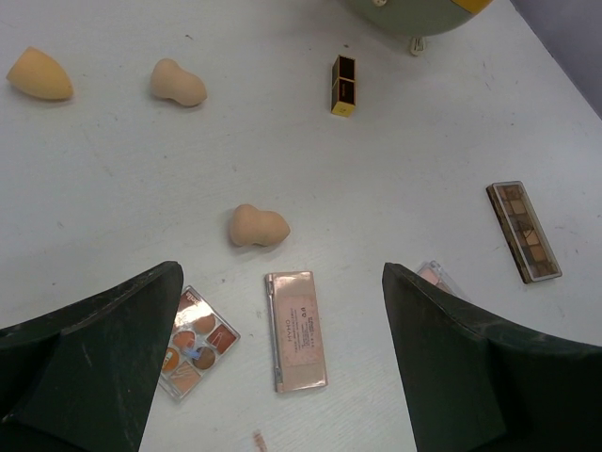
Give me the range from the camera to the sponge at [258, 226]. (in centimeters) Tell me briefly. Its depth is about 33.5 cm.
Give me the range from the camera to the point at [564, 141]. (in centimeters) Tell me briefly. Its depth is about 55.1 cm.
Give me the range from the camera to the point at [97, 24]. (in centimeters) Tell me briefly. Its depth is about 40.3 cm.
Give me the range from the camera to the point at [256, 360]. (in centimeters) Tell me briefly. Its depth is about 32.4 cm.
